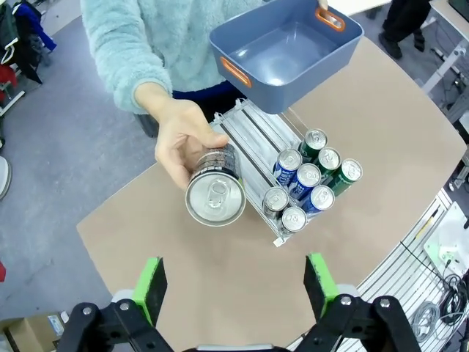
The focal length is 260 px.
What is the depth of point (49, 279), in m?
1.448
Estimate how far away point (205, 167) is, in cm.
22.7
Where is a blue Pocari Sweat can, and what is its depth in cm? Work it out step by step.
Pixel: (289, 160)
Opposite edges: (277, 161), (296, 171)
Size in pixels = √((296 - 277)² + (171 - 161)²) = 21 px
True size ≈ 4.5 cm
Depth = focal length × true size / size in pixels = 260 × 4.5 / 21 = 55.7 cm
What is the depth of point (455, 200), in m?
1.471
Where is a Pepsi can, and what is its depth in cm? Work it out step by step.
Pixel: (319, 201)
Opposite edges: (311, 192), (325, 210)
Size in pixels = √((325 - 311)² + (210 - 192)²) = 23 px
True size ≈ 4.7 cm
Depth = focal length × true size / size in pixels = 260 × 4.7 / 23 = 53.1 cm
